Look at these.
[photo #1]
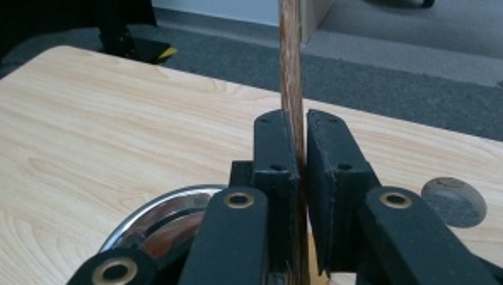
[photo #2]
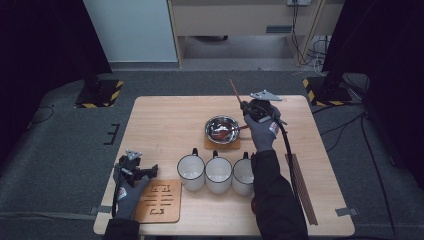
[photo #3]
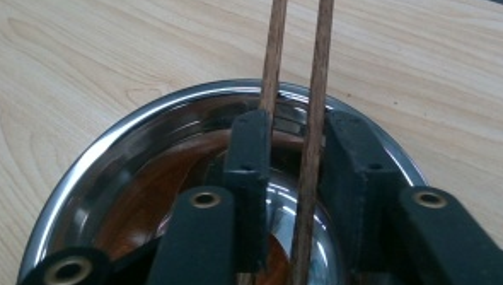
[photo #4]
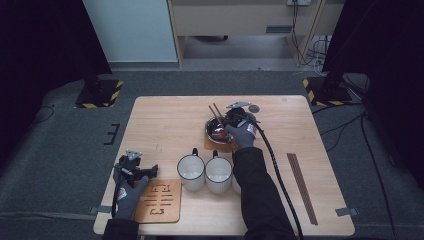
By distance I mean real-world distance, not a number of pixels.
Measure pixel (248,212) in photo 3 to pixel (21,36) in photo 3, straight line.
About 0.8 ft.

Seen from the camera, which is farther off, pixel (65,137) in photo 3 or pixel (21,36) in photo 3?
Pixel (21,36) in photo 3.

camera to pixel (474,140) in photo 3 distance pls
About 0.6 ft.

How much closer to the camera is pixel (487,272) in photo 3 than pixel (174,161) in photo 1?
1.0 ft.

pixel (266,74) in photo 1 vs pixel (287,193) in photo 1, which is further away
Pixel (266,74) in photo 1.

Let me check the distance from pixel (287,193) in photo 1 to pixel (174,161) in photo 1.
About 1.0 ft.

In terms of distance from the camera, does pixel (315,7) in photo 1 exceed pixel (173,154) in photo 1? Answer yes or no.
Yes.

